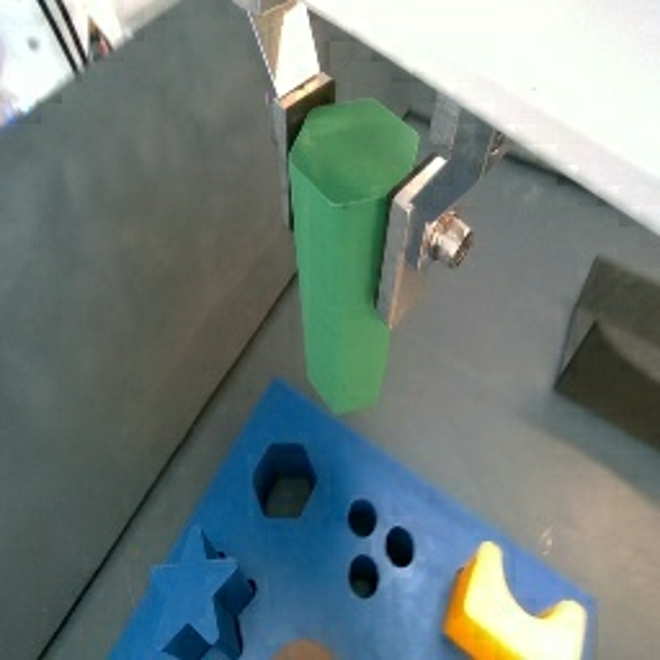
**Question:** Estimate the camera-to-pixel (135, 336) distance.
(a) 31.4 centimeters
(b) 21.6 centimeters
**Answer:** (a)

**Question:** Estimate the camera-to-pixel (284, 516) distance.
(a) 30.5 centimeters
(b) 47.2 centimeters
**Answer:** (a)

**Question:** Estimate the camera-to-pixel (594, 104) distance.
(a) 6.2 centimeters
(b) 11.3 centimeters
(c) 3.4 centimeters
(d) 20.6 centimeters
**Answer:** (a)

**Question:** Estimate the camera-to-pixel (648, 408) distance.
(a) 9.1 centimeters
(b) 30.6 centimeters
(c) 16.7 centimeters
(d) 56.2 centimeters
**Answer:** (b)

